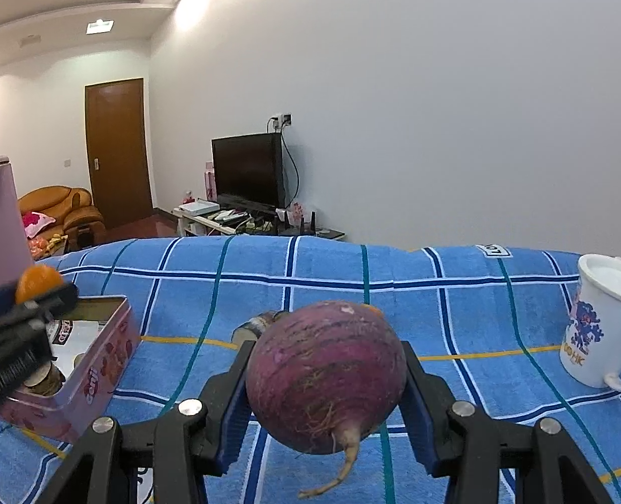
| closest between the spot at pixel (518, 419) and the spot at pixel (428, 313) | spot at pixel (518, 419) |
| est. distance the spot at pixel (157, 47) to the spot at pixel (110, 65) (meters) | 0.73 |
| the spot at pixel (428, 313) → the spot at pixel (518, 419) length (meters) | 0.14 |
| the spot at pixel (165, 142) / the spot at pixel (228, 348) distance (meters) | 3.75 |
| range to the spot at pixel (110, 65) (meters) | 3.03 |
| sensor-to-spot at pixel (165, 142) distance (meters) | 3.30 |
